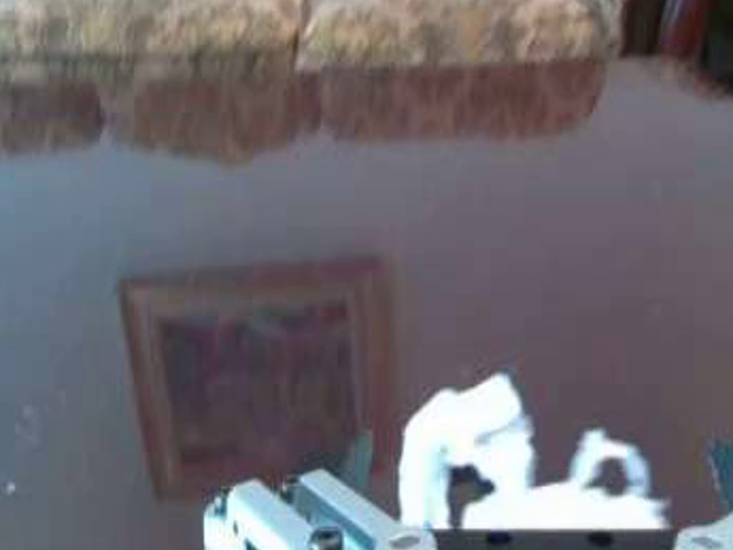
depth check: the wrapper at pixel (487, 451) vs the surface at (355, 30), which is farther surface at (355, 30)
